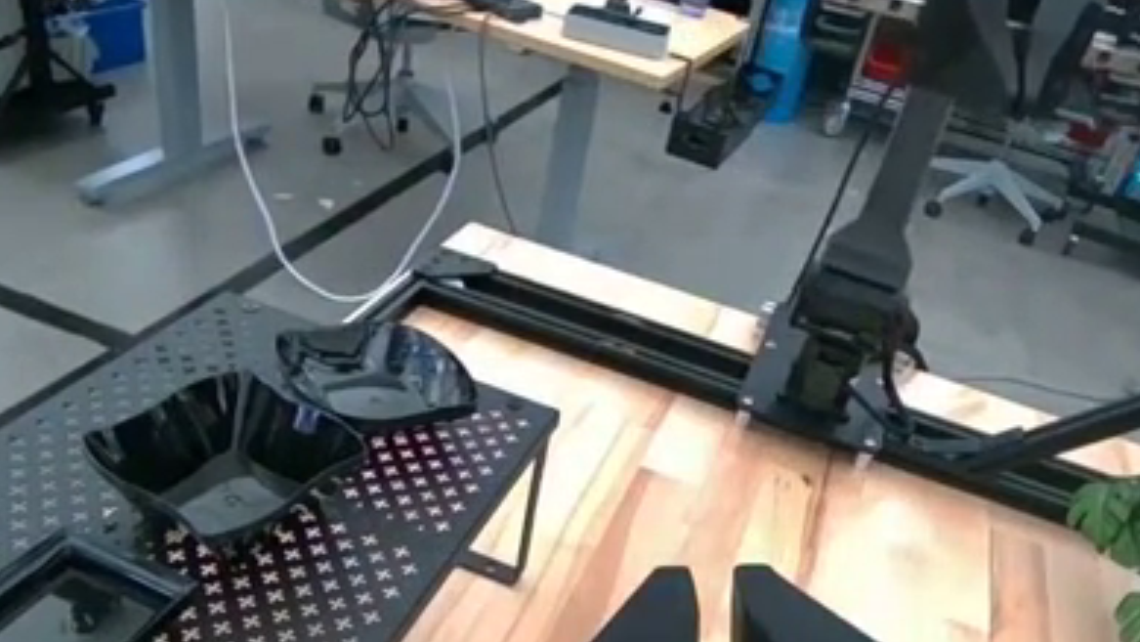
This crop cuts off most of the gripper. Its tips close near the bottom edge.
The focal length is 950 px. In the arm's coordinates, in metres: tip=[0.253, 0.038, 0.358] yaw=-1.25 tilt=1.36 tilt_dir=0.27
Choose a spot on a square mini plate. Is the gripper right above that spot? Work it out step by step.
Square mini plate: pixel (54, 620)
Going straight down, the gripper lands: below the picture
Error right in the picture ≈ -0.183 m
Error up in the picture ≈ 0.176 m
Picture right, in the arm's axes = (cos(yaw), sin(yaw)) = (cos(-1.25), sin(-1.25)) = (0.315, -0.949)
Picture up, in the arm's axes = (-sin(yaw), cos(yaw)) = (0.949, 0.315)
Move = error right · picture right + error up · picture up = -0.183 · (0.315, -0.949) + 0.176 · (0.949, 0.315) = (0.109, 0.229) m
Target = tip + move = (0.253, 0.038) + (0.109, 0.229) = (0.362, 0.267) m
Distance to move = √(0.109² + 0.229²) = 0.254 m
Lined up (within 0.02 m)? 0.254 ≥ 0.02, so no
